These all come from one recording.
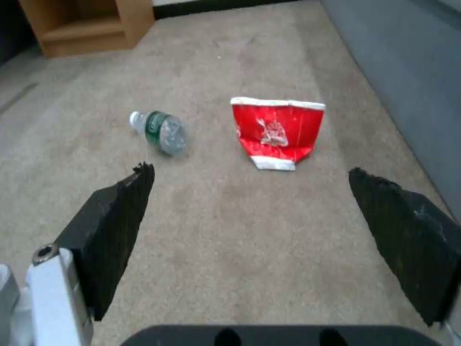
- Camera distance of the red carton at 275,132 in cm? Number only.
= 42.3
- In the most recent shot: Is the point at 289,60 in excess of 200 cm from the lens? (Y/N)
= N
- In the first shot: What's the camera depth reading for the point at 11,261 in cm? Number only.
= 37.6
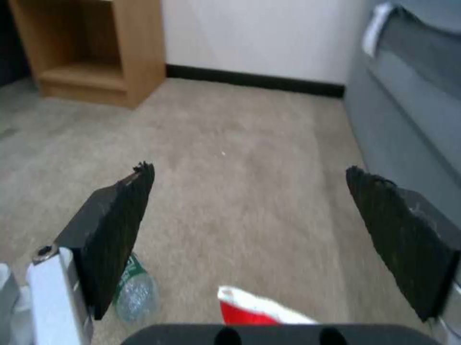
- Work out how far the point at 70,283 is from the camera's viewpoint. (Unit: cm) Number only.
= 6.4
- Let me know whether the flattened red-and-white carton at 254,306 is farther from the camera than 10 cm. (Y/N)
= Y
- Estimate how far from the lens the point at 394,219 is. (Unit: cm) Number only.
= 9.0
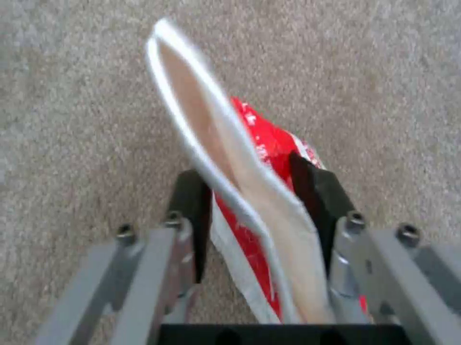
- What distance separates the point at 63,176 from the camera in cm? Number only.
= 13.7
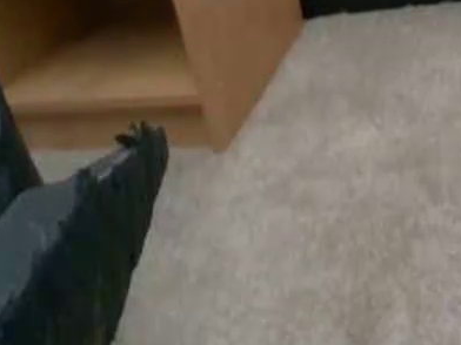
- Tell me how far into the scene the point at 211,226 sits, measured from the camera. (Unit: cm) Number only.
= 67.3
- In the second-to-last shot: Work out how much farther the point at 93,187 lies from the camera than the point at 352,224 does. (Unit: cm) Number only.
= 5.4
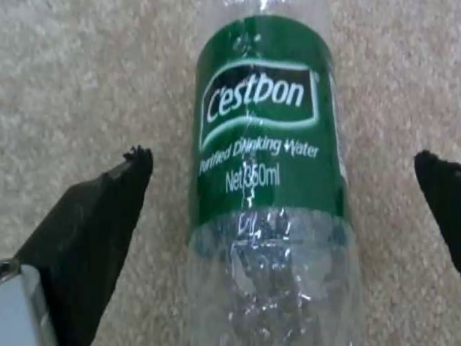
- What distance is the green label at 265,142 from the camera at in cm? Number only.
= 9.9
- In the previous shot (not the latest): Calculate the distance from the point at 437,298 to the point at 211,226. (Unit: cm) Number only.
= 27.9
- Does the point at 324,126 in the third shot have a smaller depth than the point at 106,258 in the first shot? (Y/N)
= N
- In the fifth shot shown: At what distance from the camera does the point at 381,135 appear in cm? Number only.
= 16.1
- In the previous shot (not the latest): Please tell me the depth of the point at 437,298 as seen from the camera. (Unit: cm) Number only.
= 48.3
